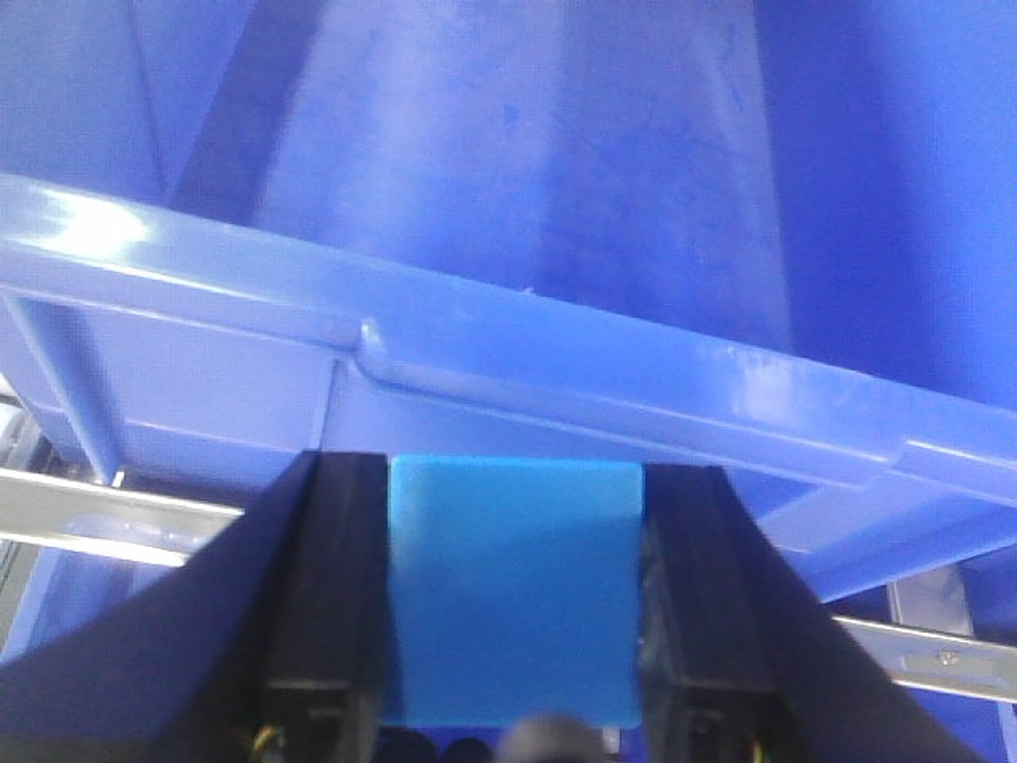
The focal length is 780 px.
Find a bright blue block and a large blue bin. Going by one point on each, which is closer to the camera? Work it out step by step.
Bright blue block: pixel (514, 587), depth: about 10.0 cm
Large blue bin: pixel (526, 364), depth: about 16.3 cm
Comparison: 10.0 < 16.3
Closer to the camera: bright blue block
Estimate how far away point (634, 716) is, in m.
0.098
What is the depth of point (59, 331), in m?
0.196
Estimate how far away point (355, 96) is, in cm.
41.6
